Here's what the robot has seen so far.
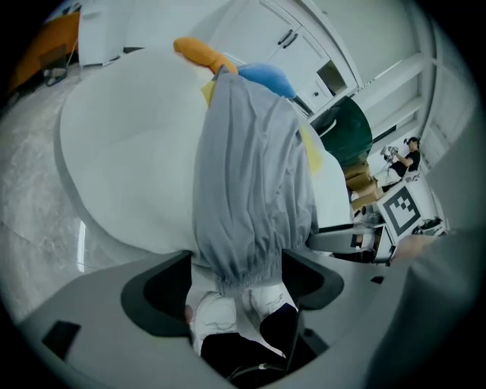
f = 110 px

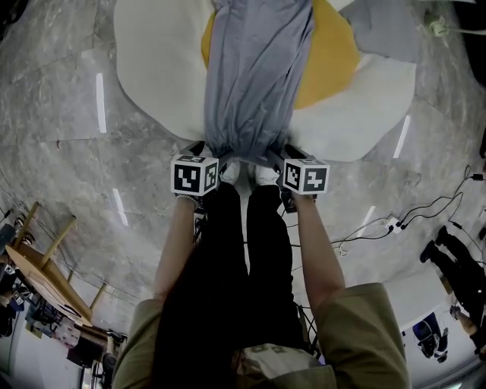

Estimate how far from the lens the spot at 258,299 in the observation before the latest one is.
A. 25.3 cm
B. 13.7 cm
A. 25.3 cm
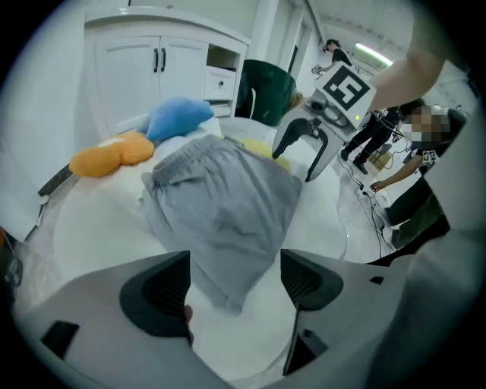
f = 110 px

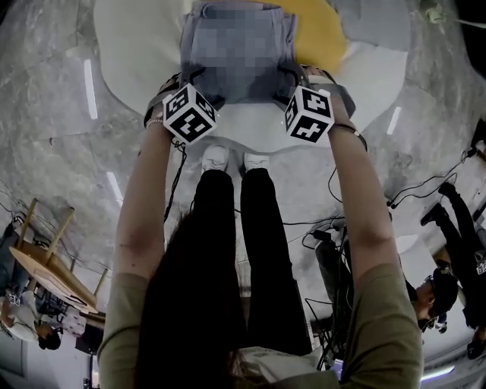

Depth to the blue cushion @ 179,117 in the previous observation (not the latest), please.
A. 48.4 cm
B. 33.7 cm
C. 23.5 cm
B. 33.7 cm
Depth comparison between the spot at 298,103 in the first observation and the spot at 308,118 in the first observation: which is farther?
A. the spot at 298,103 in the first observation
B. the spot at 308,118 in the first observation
B. the spot at 308,118 in the first observation
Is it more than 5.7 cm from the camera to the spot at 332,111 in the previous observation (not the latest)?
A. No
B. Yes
B. Yes
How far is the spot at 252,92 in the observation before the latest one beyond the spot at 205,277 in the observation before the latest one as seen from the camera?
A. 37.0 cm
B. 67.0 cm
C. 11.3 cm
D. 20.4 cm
B. 67.0 cm
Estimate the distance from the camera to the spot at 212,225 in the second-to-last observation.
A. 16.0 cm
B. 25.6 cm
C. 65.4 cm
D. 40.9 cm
A. 16.0 cm
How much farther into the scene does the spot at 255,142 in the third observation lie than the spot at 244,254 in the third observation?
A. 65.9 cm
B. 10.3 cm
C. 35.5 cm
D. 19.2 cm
D. 19.2 cm
